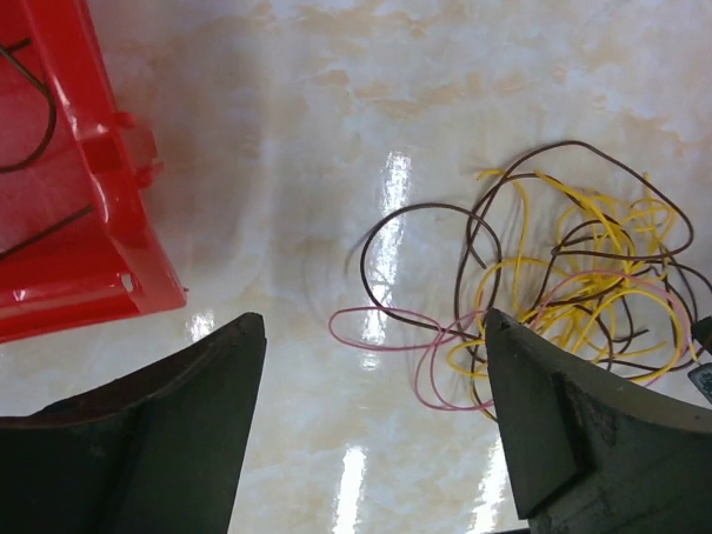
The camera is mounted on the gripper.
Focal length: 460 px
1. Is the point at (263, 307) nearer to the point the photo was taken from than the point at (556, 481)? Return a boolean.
false
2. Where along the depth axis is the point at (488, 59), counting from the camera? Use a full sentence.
The picture puts the point at (488, 59) at a depth of 20.3cm.
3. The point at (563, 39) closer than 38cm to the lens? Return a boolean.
true
